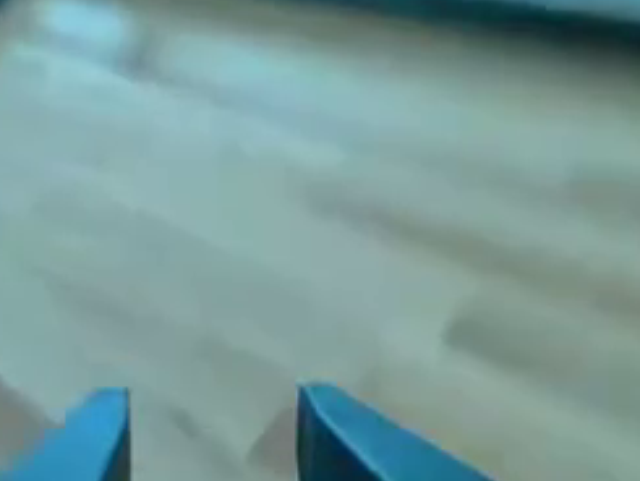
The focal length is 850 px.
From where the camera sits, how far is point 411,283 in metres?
0.428

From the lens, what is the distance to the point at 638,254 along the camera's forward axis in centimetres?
40.5

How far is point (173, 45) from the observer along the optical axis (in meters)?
0.607

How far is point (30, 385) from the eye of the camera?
17.89 inches

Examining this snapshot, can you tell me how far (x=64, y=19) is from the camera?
0.676m

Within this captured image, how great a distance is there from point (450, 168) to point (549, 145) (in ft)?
0.157

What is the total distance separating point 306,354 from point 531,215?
0.410ft

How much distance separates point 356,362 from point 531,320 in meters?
0.079

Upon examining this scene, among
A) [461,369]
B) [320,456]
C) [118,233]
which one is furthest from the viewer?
[118,233]

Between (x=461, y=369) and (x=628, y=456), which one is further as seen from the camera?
(x=461, y=369)

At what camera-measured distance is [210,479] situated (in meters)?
0.392

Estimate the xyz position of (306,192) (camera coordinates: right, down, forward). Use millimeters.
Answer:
(-10, -27, 484)

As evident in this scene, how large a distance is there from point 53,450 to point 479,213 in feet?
1.236

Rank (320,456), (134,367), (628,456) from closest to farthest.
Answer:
1. (320,456)
2. (628,456)
3. (134,367)

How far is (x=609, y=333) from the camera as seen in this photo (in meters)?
0.386

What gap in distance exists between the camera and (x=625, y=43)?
478mm

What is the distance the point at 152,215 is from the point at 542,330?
9.15 inches

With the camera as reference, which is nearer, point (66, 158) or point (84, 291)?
point (84, 291)

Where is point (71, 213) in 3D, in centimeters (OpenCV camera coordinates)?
(-16.0, -1.8, 53.1)

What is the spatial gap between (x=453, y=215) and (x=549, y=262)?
0.054 metres

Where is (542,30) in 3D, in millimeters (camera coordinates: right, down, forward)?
(117, -115, 504)

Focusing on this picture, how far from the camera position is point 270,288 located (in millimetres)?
450

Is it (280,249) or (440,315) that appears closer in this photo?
(440,315)
